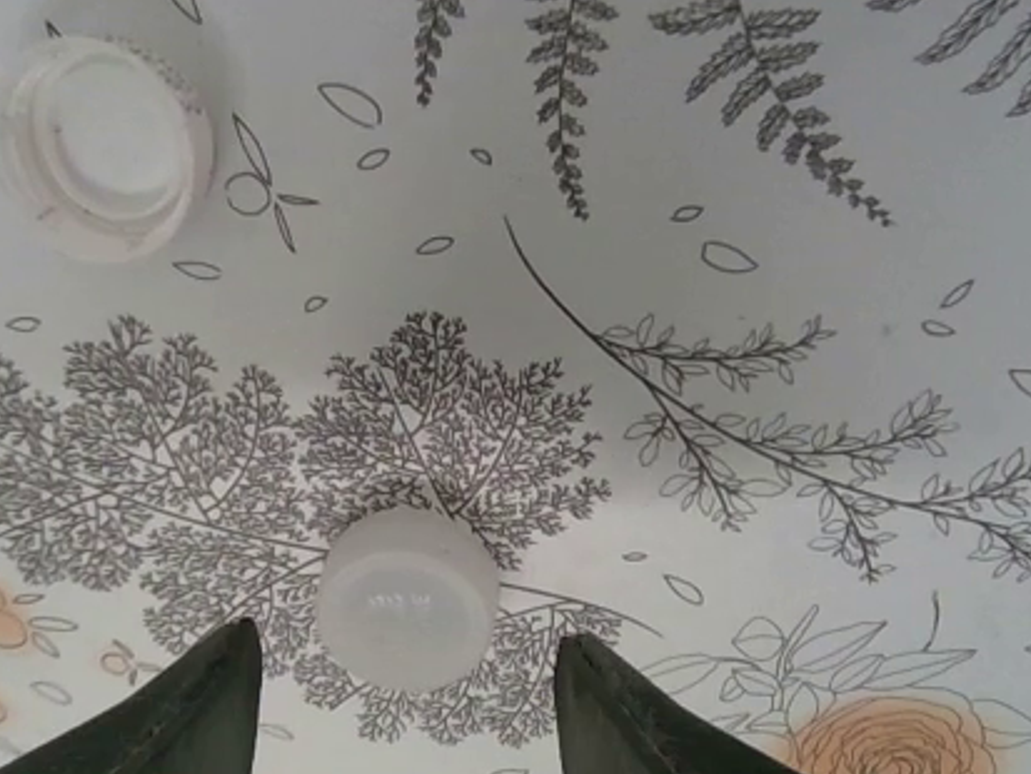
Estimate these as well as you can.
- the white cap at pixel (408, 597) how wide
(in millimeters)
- Looks like 30 mm.
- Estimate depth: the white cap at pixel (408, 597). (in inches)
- Its depth is about 6.4 in.
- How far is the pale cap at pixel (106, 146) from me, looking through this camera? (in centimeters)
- Somewhere near 14.7 cm.
